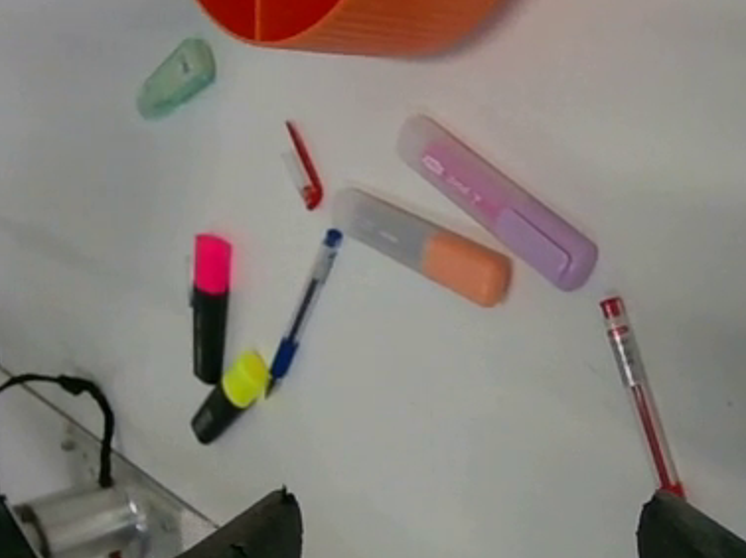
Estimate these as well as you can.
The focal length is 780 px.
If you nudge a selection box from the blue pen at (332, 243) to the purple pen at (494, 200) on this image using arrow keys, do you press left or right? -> right
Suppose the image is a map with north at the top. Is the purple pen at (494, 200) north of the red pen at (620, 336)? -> yes
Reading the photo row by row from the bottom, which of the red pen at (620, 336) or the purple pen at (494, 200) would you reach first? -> the red pen
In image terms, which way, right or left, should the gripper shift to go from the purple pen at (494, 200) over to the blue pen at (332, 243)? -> left
